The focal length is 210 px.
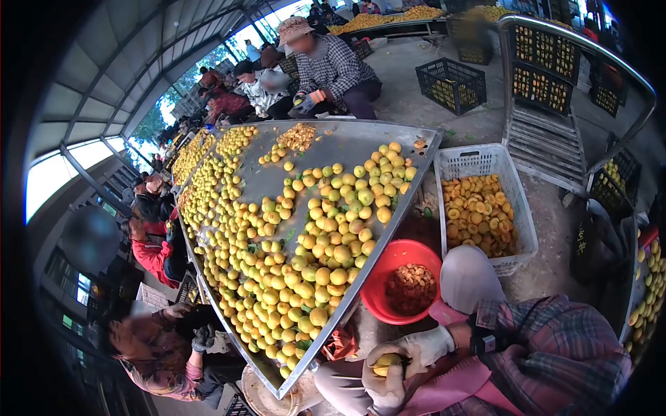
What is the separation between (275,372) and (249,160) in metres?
1.250

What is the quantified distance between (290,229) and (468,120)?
133.7 cm

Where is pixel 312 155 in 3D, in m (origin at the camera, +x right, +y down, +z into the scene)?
(-0.182, -0.265, 1.002)

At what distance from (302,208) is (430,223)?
61.5cm

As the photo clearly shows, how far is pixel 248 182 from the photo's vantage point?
3.727 ft

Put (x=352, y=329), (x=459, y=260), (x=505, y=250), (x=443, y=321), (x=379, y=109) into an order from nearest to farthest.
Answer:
(x=459, y=260), (x=443, y=321), (x=505, y=250), (x=352, y=329), (x=379, y=109)

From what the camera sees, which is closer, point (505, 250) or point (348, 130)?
point (505, 250)

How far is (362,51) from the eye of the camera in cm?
249.2

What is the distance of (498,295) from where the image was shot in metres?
0.387

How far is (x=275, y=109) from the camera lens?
184.1cm

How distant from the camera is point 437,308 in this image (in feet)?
1.763

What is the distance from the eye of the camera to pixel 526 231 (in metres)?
0.574

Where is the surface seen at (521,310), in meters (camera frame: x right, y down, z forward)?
(0.295, 0.173, 0.244)

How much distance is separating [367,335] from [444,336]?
66.9 centimetres

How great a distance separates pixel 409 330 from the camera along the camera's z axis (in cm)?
77.6

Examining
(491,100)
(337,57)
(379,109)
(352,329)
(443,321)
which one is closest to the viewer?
(443,321)

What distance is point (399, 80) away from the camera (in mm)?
1828

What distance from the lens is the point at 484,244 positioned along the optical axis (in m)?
0.711

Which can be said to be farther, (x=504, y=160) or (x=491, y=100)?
(x=491, y=100)

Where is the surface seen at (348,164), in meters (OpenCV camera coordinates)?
(-0.009, -0.188, 0.863)

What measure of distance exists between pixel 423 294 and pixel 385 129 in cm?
71.0

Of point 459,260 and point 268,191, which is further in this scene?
point 268,191

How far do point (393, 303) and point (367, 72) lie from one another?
135.4 centimetres
